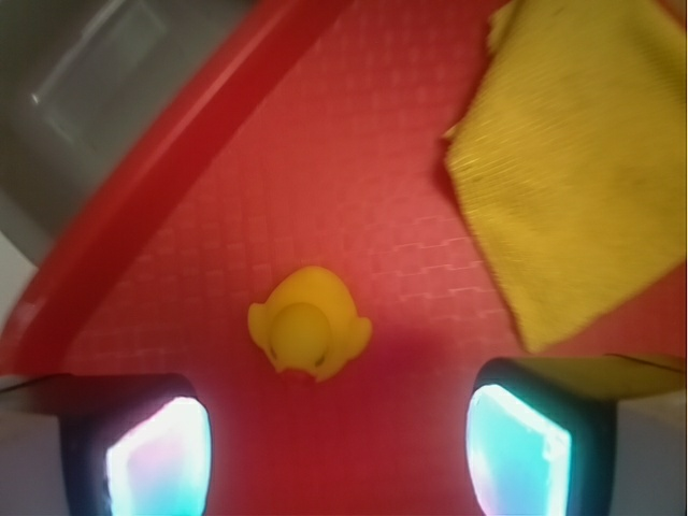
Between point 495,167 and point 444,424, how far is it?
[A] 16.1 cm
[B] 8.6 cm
[B] 8.6 cm
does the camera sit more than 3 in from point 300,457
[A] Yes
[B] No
[A] Yes
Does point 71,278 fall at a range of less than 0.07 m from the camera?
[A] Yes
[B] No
[B] No
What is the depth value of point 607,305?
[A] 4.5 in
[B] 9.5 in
[A] 4.5 in
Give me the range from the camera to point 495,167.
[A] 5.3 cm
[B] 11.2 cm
[B] 11.2 cm
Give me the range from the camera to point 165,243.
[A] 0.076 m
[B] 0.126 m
[B] 0.126 m
